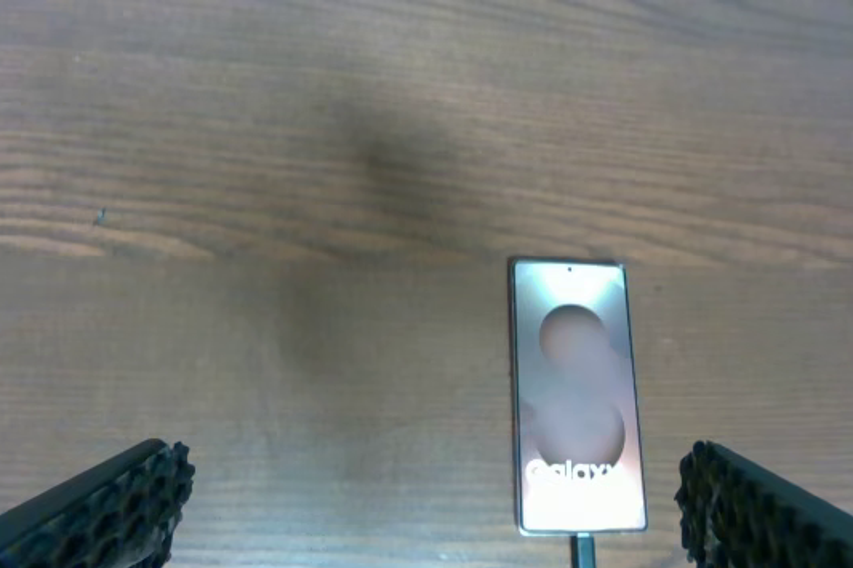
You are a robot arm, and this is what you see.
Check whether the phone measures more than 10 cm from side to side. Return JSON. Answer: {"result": false}
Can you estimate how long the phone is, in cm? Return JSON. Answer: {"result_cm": 16.2}
